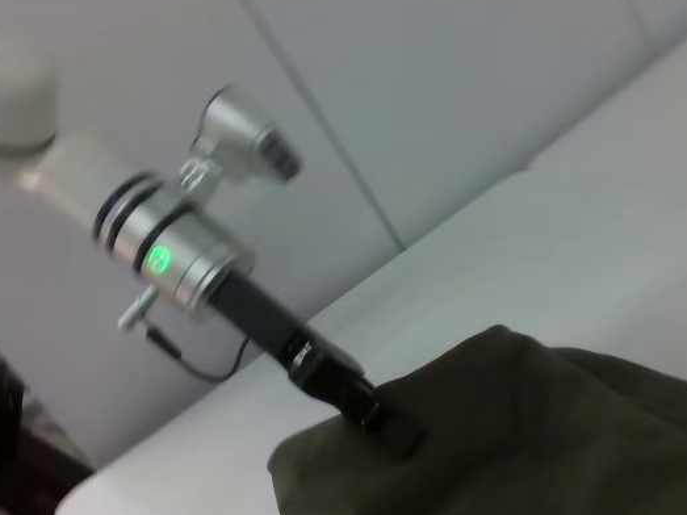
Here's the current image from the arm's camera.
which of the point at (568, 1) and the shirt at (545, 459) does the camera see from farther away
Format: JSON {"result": "point at (568, 1)"}
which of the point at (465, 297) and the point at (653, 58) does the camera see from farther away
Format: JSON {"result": "point at (653, 58)"}
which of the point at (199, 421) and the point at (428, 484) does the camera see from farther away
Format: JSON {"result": "point at (199, 421)"}
